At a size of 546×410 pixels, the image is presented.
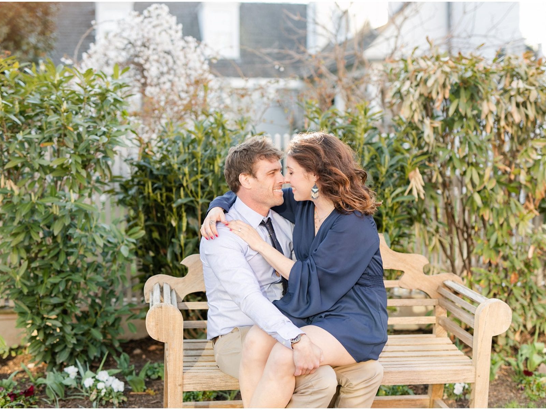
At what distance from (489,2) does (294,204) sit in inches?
283

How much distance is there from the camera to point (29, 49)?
10890 mm

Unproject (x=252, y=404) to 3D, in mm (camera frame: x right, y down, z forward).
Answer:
(-85, 826, 2103)

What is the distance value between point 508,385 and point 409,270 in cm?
127

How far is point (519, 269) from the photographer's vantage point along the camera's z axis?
381cm

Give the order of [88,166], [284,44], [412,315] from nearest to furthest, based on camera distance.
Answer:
[88,166] < [412,315] < [284,44]

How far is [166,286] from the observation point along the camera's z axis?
2.80m

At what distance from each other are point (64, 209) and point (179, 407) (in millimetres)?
1464

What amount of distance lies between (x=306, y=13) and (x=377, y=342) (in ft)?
32.2

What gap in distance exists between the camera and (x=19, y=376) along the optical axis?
3482 millimetres

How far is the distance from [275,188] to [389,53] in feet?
19.8

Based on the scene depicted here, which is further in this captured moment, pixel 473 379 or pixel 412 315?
pixel 412 315

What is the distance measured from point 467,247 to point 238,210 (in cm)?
218

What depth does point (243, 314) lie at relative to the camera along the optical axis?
241cm

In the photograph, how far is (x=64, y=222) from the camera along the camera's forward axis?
124 inches

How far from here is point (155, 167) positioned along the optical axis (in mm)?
3583

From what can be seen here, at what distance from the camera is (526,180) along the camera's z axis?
12.1 feet

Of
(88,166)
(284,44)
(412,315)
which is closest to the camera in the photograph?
(88,166)

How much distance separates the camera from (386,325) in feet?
7.74

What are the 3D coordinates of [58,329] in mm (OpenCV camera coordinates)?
(-1451, 842, 3439)

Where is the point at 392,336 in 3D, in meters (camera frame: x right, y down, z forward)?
(0.70, 0.77, 2.95)

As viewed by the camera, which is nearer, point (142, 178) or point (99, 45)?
point (142, 178)

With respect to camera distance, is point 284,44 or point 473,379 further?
point 284,44
